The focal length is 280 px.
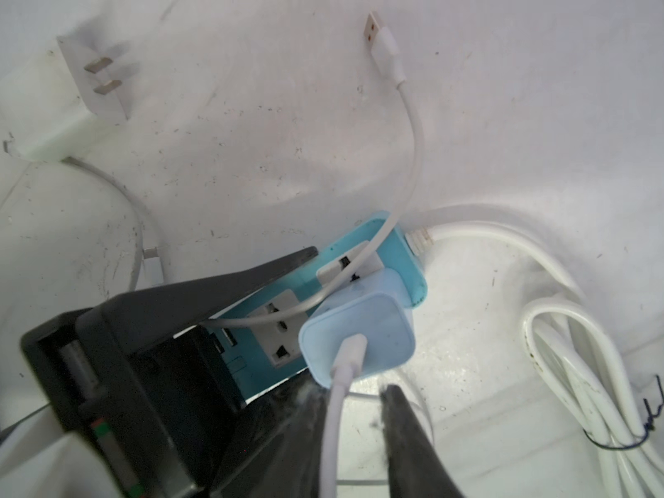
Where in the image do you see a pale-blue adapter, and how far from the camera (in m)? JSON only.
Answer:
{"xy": [386, 332], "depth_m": 0.108}

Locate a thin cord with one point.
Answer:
(131, 202)

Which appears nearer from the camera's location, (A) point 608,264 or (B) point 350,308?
(B) point 350,308

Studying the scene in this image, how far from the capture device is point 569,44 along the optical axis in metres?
0.13

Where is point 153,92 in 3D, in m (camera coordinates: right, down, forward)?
(-0.113, -0.093, 0.186)

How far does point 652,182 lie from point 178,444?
0.798 feet

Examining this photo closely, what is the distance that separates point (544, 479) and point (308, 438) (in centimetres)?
19.6

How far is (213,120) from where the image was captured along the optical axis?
18.0 cm

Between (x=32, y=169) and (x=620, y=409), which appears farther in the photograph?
(x=32, y=169)

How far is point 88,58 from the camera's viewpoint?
0.18m

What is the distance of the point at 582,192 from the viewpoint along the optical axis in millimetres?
139

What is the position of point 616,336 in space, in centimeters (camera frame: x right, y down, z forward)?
(16.3, 4.6, 14.8)

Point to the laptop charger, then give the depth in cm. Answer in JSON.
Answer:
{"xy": [50, 108], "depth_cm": 17.5}

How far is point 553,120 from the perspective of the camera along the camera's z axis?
0.449 ft

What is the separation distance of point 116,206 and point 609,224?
30.7 centimetres

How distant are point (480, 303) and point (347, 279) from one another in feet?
0.28

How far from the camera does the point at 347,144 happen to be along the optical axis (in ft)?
0.54

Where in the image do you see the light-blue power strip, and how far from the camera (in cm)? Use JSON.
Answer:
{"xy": [409, 272], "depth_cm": 14.5}

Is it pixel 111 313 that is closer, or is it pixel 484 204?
pixel 111 313

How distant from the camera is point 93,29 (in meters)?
0.19

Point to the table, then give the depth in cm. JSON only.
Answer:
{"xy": [563, 108], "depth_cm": 13.5}

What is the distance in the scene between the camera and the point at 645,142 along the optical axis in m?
0.13
